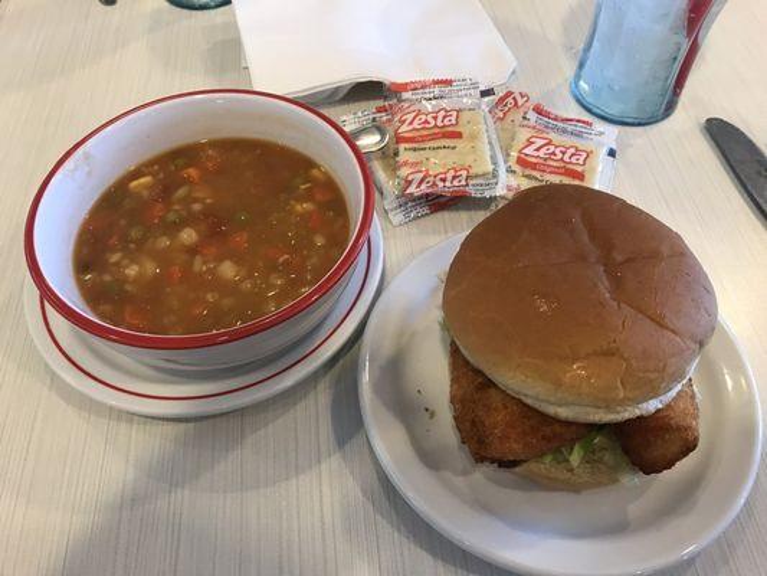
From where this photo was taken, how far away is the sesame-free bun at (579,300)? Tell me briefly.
I'd estimate 34.7 centimeters.
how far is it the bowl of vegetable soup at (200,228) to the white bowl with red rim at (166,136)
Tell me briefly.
I'd say 5.4 centimeters.
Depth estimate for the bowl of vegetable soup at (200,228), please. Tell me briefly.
Looks like 39.8 centimeters.
